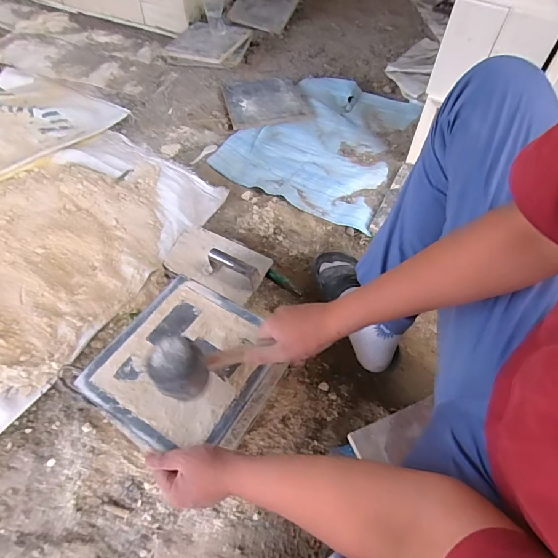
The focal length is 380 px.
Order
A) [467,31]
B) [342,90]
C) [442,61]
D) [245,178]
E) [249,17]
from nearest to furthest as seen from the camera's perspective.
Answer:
[467,31] → [442,61] → [245,178] → [342,90] → [249,17]

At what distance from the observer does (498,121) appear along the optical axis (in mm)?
473

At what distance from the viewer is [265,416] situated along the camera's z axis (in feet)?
2.212

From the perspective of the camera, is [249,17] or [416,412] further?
[249,17]

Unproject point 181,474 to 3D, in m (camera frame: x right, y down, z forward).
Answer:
(-0.125, 0.252, 0.513)

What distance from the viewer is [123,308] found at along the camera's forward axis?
791 mm

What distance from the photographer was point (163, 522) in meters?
0.604

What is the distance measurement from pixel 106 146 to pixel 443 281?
0.992 metres

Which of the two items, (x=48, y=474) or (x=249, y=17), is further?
(x=249, y=17)

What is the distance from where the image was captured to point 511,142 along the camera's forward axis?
47.3 cm

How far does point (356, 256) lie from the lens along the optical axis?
0.893 m

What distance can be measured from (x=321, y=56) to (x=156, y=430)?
55.29 inches

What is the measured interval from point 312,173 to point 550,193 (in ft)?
2.542

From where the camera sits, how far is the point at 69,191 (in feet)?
3.092

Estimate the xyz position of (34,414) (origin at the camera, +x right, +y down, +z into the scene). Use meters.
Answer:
(-0.414, 0.229, 0.681)

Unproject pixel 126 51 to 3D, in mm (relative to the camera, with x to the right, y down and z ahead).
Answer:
(-565, -847, 1403)

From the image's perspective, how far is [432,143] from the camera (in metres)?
0.537

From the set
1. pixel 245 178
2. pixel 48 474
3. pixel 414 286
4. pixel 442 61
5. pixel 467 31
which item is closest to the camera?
pixel 414 286

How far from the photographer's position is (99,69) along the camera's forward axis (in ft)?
4.240

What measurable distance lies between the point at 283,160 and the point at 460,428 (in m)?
0.837

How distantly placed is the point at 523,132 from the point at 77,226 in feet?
2.936

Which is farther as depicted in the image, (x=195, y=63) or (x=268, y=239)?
(x=195, y=63)

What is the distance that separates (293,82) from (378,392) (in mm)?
1054
